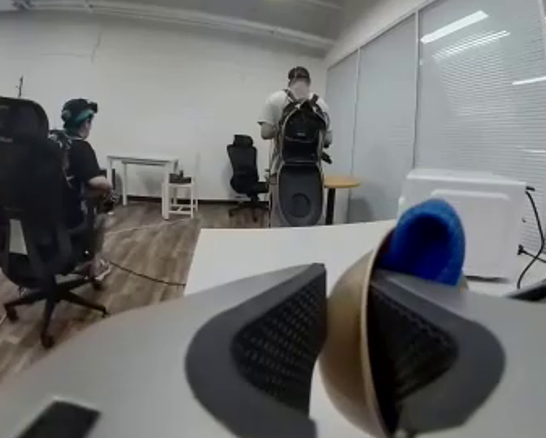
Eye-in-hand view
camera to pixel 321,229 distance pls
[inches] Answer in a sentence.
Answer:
The camera sees pixel 321,229 at a depth of 35.8 inches.
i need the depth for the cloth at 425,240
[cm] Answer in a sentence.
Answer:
Along the camera's viewing axis, the cloth at 425,240 is 7.6 centimeters out.
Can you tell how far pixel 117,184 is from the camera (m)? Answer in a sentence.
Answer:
The camera sees pixel 117,184 at a depth of 3.302 meters.
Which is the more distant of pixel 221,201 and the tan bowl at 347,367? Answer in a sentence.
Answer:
Looking at pixel 221,201 and the tan bowl at 347,367, the one further back is pixel 221,201.
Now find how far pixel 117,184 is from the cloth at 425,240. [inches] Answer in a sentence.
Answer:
The cloth at 425,240 and pixel 117,184 are 155.0 inches apart.
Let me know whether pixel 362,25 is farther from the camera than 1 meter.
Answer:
yes
